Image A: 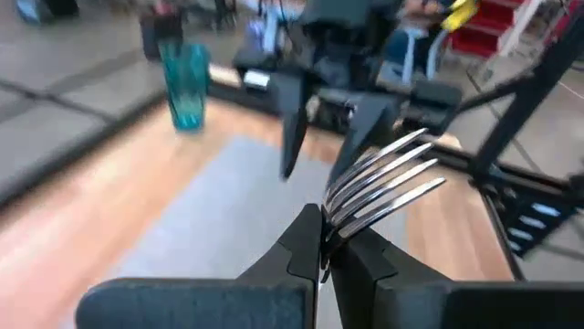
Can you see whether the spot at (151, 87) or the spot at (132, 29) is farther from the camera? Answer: the spot at (132, 29)
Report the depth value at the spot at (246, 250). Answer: 408mm
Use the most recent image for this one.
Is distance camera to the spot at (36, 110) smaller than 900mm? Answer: nope
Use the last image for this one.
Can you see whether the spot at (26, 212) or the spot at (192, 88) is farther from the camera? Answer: the spot at (192, 88)
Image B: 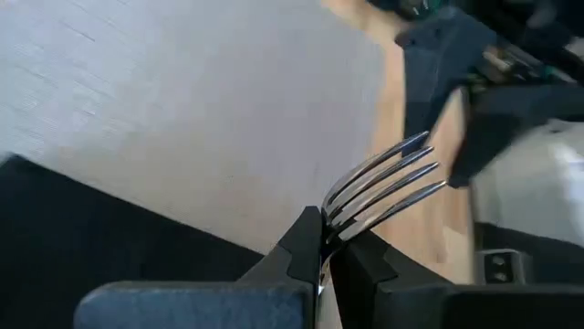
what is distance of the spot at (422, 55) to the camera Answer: 164mm
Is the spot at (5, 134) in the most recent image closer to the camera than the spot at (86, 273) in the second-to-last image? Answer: yep
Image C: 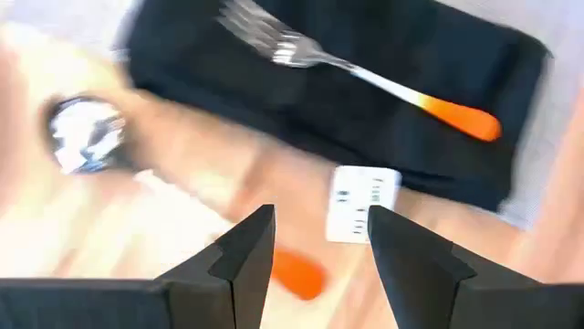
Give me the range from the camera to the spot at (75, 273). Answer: 175mm
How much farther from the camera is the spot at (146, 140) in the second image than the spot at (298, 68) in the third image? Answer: 50mm
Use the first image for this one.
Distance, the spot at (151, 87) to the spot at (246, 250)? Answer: 2327mm
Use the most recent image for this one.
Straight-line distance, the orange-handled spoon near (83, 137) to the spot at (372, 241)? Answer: 180mm
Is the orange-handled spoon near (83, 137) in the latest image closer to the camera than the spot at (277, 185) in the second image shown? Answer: yep
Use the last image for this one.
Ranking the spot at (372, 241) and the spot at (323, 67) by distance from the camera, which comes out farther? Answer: the spot at (323, 67)
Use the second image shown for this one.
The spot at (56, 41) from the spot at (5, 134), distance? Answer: 83mm
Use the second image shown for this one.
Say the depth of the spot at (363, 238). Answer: 78mm
